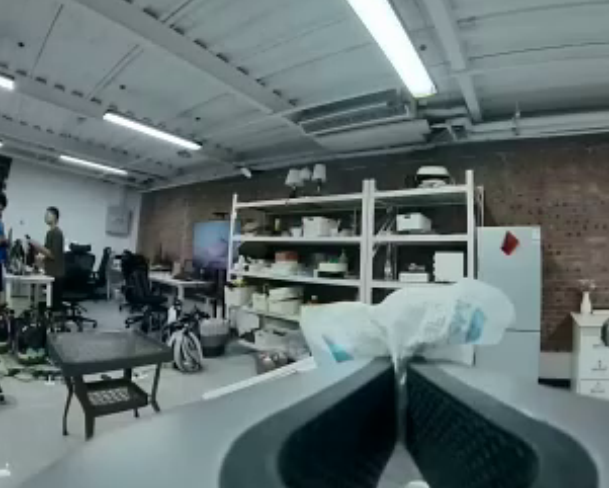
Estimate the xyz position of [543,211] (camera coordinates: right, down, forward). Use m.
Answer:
(2.269, -0.278, 2.334)

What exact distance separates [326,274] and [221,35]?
2416mm

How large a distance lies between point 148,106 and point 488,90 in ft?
12.806

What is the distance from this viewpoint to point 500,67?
1.700 meters

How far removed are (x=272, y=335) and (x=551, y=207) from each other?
3.251m

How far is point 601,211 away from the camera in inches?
77.15

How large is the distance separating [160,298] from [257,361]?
2.619 metres

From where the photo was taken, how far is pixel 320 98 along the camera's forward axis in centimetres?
309.4

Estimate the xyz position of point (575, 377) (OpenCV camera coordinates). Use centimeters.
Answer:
(211.3, 119.6, 178.1)

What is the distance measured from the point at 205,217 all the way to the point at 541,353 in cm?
540.8

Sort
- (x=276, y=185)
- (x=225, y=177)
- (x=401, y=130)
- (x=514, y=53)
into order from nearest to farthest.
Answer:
(x=514, y=53) → (x=401, y=130) → (x=276, y=185) → (x=225, y=177)

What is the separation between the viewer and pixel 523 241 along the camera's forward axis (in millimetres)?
1980

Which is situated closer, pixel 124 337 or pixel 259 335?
pixel 124 337

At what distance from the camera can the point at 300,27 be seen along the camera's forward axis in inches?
79.46

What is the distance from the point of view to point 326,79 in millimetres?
2716

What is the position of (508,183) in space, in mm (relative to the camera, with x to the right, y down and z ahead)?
(2026, -596, 2558)

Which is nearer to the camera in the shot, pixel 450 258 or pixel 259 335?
pixel 450 258

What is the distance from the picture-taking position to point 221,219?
4.865 metres

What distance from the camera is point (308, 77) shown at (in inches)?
106.85

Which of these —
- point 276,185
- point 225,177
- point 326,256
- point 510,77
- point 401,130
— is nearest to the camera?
point 510,77

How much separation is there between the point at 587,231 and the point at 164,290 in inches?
250.52

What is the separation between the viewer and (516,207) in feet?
8.210

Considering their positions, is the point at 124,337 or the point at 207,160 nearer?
the point at 124,337
